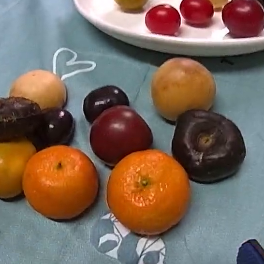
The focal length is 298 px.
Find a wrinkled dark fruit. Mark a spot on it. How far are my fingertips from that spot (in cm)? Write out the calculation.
Where the fingertips would meet: pixel (118, 241), depth ≈ 12.9 cm
Wrinkled dark fruit: pixel (208, 146), depth ≈ 17.2 cm
Ahead = object depth − fingertip depth = 17.2 − 12.9 = 4.3 cm
Right of the fingertips ≈ 5.4 cm
Down from the fingertips ≈ -4.4 cm
Total distance = √(ahead² + right² + down²) = √(4.3² + 5.4² + (-4.4)²) = 8.2 cm
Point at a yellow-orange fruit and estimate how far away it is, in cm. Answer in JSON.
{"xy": [7, 169], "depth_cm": 17.5}
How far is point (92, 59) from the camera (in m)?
0.260
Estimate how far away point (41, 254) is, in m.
0.169
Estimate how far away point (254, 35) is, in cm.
22.8
